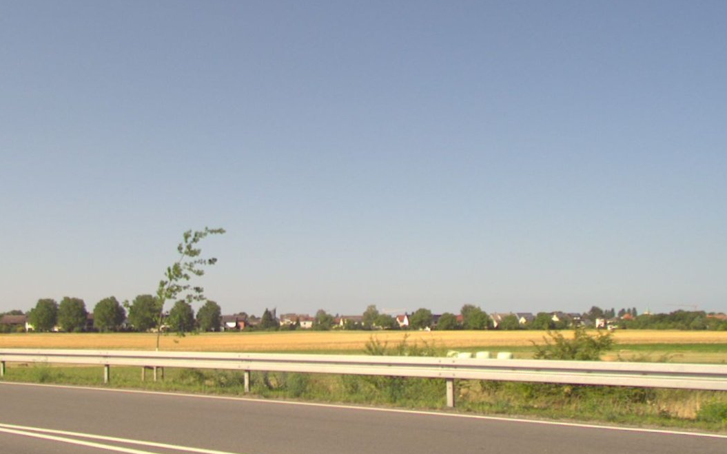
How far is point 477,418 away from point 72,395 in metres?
7.85

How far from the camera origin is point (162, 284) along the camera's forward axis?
19.7 meters

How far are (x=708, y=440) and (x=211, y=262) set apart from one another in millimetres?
15000

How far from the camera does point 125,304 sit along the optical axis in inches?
764

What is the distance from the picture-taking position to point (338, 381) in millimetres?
12808

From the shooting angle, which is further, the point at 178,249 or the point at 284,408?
the point at 178,249

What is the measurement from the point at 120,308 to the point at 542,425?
1389 centimetres

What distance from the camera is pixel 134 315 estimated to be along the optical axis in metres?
19.7

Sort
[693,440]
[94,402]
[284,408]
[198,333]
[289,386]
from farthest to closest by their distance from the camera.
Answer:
[198,333]
[289,386]
[94,402]
[284,408]
[693,440]

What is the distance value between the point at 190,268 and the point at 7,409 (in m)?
9.68

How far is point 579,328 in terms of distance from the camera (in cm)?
2614

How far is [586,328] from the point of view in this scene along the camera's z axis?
87.3 ft

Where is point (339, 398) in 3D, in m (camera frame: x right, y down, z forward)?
(-0.43, 2.86, 11.71)

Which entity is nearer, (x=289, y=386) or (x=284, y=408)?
(x=284, y=408)

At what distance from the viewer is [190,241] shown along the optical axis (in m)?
20.0

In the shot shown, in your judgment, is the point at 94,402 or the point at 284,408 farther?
the point at 94,402

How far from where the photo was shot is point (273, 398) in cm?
1194

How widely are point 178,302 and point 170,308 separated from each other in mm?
353

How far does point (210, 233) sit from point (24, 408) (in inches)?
394

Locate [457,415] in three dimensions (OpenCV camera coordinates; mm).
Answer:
(1298, 2581, 9759)

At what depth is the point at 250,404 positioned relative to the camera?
11056mm

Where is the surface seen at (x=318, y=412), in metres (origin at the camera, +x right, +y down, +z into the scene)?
(-0.69, 2.74, 10.29)

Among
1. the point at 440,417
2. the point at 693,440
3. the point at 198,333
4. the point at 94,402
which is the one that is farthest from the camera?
the point at 198,333
